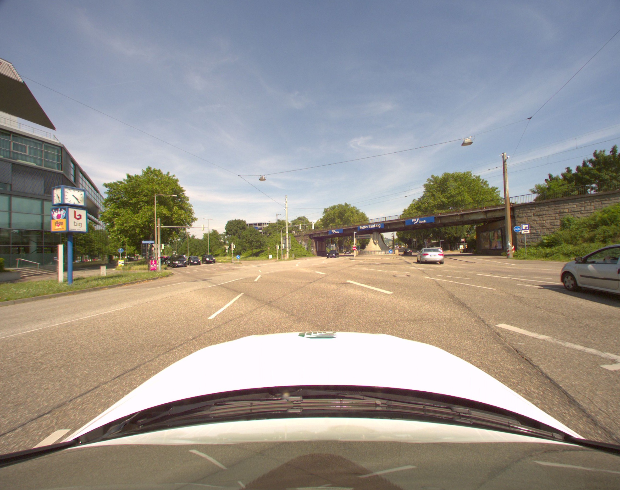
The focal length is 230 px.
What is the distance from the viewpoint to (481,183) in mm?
61922

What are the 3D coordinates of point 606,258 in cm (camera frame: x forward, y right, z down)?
(652, 821, 40)

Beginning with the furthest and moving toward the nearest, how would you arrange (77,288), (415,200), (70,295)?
(415,200), (77,288), (70,295)

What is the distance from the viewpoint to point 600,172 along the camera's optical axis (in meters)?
33.7

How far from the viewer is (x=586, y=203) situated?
2380 cm

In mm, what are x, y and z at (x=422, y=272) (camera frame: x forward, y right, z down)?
(11662, 5434, 1424)

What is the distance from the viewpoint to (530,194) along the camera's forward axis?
27305 millimetres

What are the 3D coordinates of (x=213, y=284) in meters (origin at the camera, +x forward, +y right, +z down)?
(10.30, -4.49, 1.80)

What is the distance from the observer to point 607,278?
580 centimetres

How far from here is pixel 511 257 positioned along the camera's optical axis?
2507 cm

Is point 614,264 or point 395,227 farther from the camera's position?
point 395,227

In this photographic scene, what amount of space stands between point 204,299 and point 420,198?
79.9 m

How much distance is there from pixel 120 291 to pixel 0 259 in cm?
1761

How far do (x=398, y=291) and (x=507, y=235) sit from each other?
26.4 metres

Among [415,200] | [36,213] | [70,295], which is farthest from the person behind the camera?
[415,200]

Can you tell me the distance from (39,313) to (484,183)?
88.5 meters

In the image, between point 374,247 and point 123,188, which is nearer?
point 123,188

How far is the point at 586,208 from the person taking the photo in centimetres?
2381

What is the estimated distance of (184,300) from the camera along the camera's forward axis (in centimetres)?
715

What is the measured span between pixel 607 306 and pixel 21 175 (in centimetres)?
4798

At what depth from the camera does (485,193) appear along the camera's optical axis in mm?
61921

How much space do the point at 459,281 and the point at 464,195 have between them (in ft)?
206
